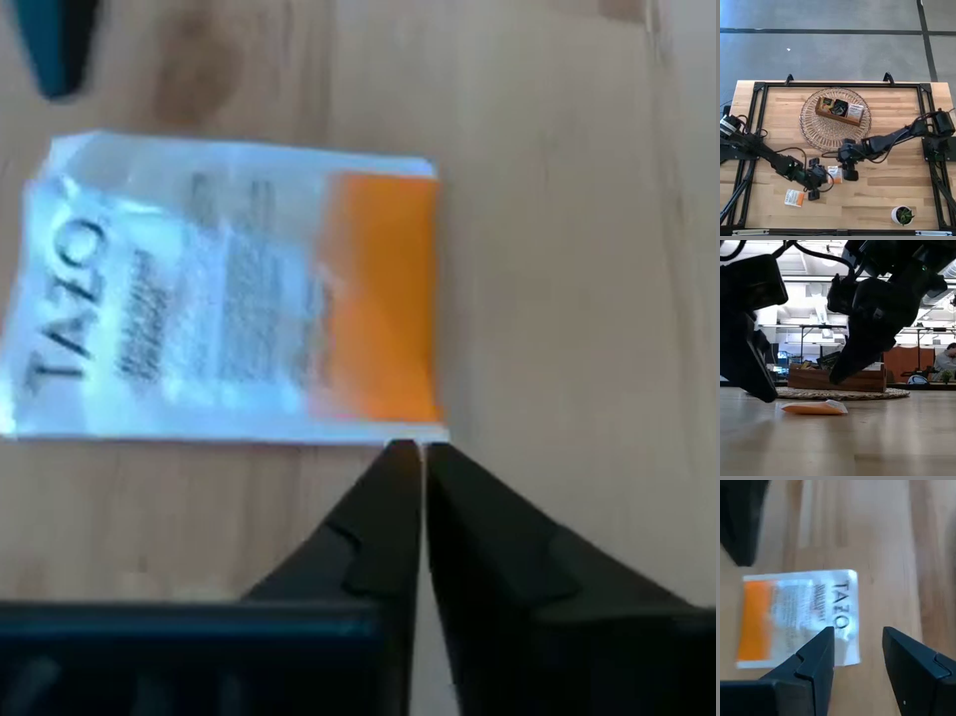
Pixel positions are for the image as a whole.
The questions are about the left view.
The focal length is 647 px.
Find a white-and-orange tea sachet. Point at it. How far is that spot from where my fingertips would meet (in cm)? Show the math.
Where the fingertips would meet: pixel (432, 477), depth: about 11.0 cm
White-and-orange tea sachet: pixel (225, 293), depth: about 12.7 cm
Ahead = object depth - fingertip depth = 12.7 - 11.0 = 1.7 cm
Right of the fingertips: about -3.9 cm
Down from the fingertips: about -3.3 cm
Straight-line distance = sqrt(ahead^2 + right^2 + down^2) = sqrt(1.7^2 + (-3.9)^2 + (-3.3)^2) = 5.4 cm
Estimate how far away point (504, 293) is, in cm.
13.6
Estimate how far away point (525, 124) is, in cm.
15.2
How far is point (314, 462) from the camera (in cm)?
12.0
